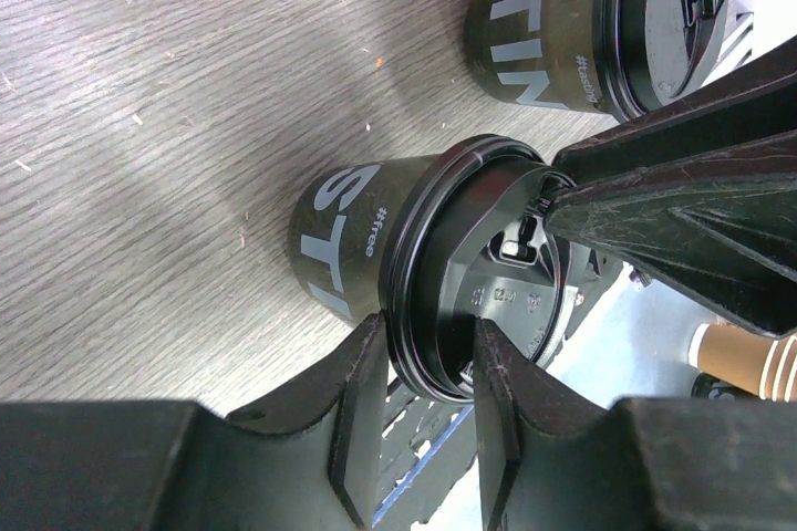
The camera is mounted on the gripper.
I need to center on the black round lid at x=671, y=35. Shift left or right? Right.
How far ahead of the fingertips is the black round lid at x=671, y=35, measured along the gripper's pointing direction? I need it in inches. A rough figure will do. 5 inches.
